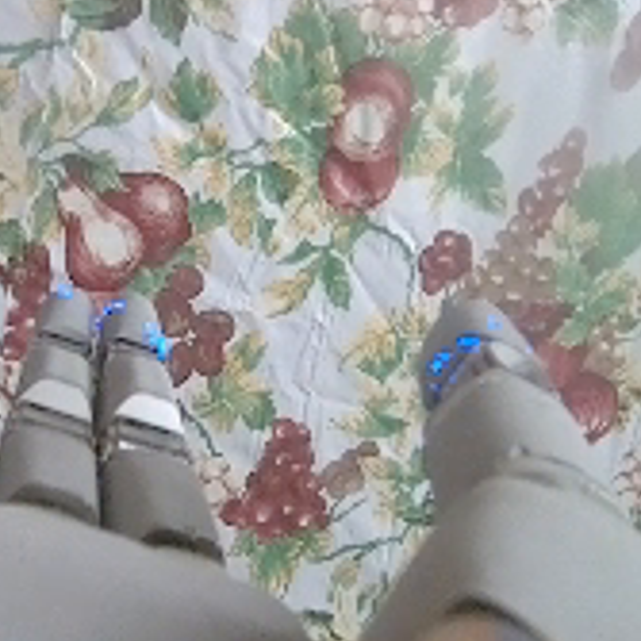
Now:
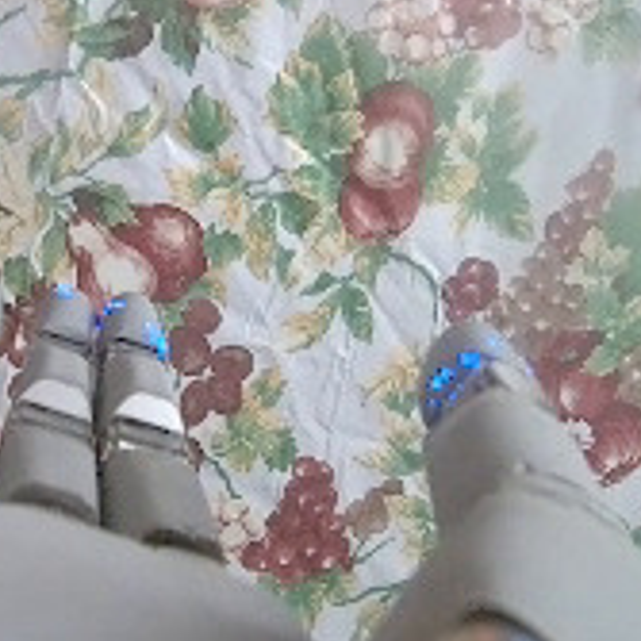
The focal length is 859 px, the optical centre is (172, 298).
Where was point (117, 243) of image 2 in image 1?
[105, 208]
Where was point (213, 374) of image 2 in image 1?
[196, 336]
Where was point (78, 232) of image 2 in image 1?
[67, 196]
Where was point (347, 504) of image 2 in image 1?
[323, 465]
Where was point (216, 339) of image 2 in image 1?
[200, 303]
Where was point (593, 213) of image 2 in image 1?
[564, 189]
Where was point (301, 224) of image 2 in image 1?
[282, 194]
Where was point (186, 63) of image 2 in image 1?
[173, 36]
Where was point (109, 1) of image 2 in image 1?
out of view
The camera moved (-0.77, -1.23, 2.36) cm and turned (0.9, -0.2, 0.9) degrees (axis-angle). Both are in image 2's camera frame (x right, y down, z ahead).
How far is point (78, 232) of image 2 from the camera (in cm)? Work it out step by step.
In image 1: (67, 196)
Lens distortion: small, but non-square pixels can throw off triangulation
Depth by eye ~ 53.2 cm
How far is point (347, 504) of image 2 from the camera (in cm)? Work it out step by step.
In image 1: (323, 465)
Lens distortion: small, but non-square pixels can throw off triangulation
Depth by eye ~ 61.0 cm
